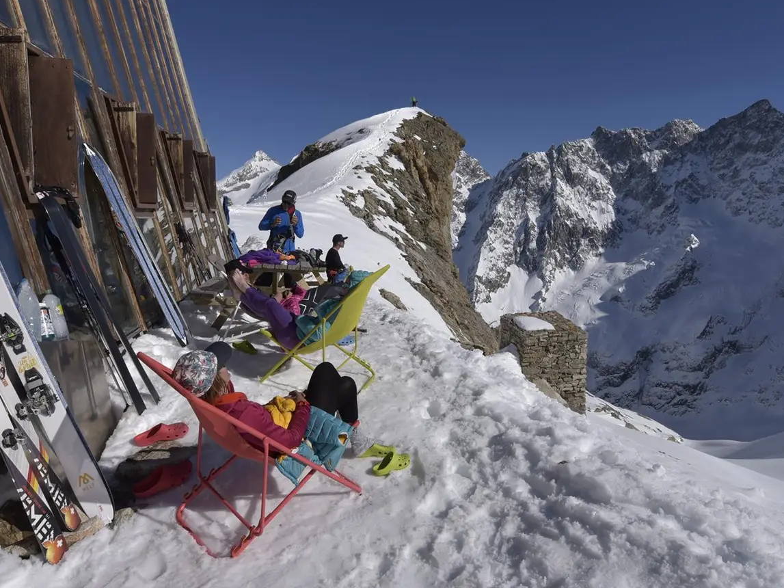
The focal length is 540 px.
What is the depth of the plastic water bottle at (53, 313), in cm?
428.5
